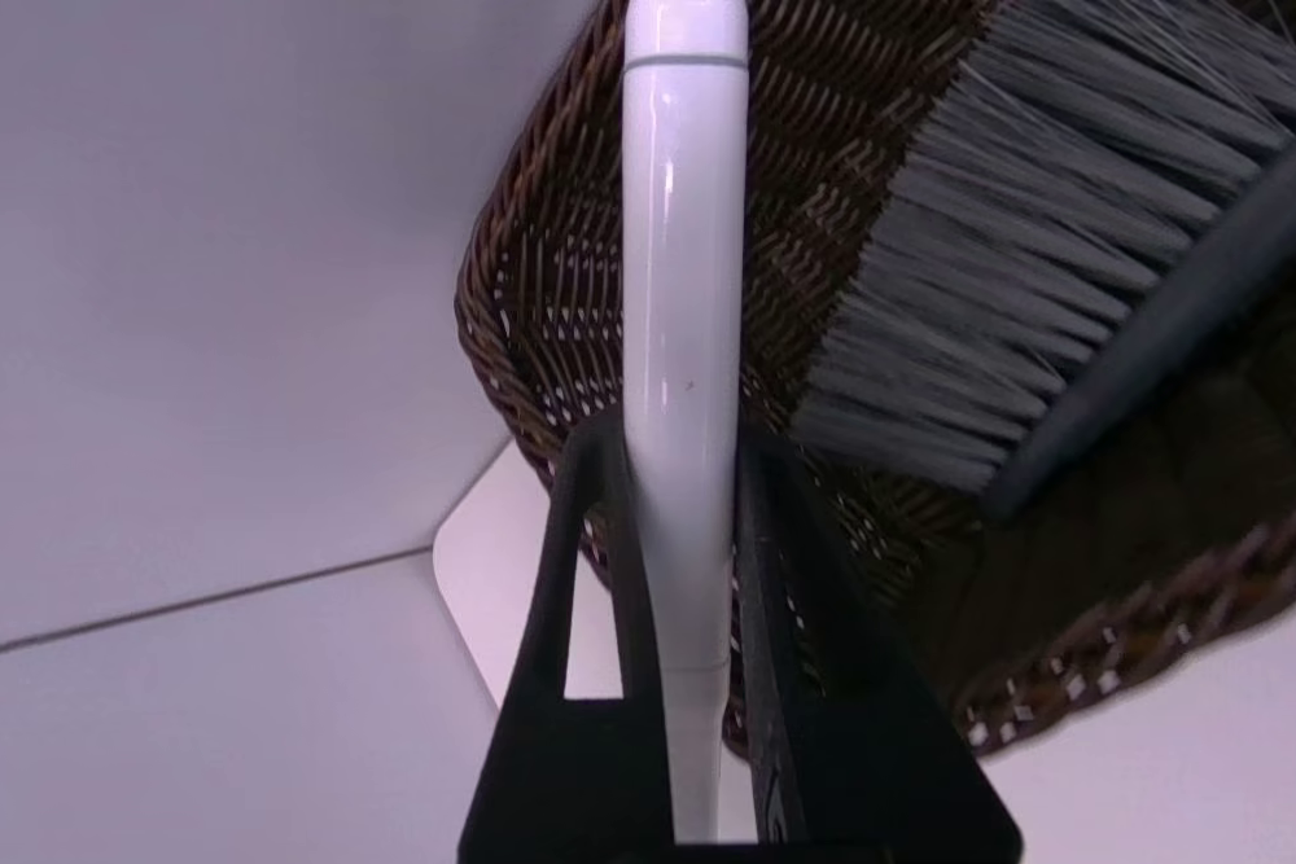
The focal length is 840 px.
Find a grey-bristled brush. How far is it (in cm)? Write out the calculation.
Pixel: (1145, 150)
Edge pixels: (963, 63), (1200, 340)
Apparent size = √((1200 − 963)² + (340 − 63)²) = 365 px
Real size ≈ 7.6 cm
Distance from the camera = focal length × real size ÷ apparent size = 840 × 7.6 ÷ 365 = 17.5 cm
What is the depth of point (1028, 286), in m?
0.185
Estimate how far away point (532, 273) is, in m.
0.271
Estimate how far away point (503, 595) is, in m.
0.458
